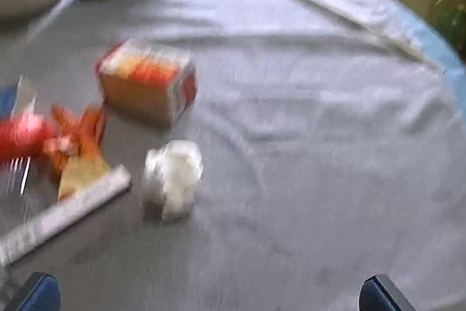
Accounting for perspective, the smaller of the white tissue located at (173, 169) and the orange box located at (147, 82) is the white tissue.
Sliding the orange box located at (147, 82) over to the white tissue would move it in the image in this vertical direction: down.
For the orange box located at (147, 82) to be centred across the width of the image, it must move to the right.
